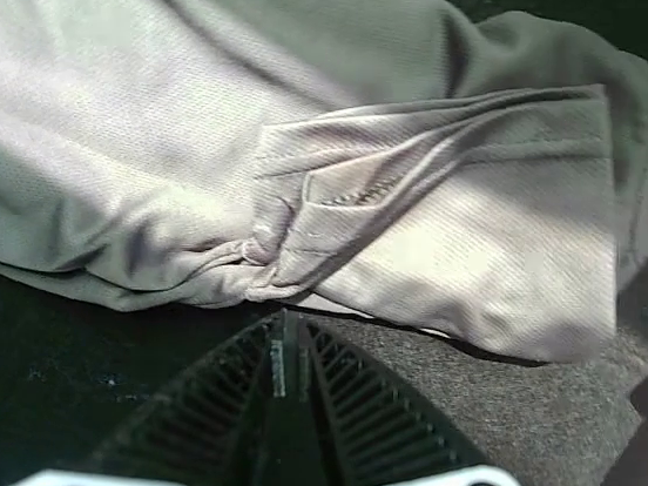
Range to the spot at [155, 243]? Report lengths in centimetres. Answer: around 20.6 centimeters
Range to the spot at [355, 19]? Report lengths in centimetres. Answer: around 19.7 centimeters
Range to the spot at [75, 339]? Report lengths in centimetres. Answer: around 23.0 centimeters
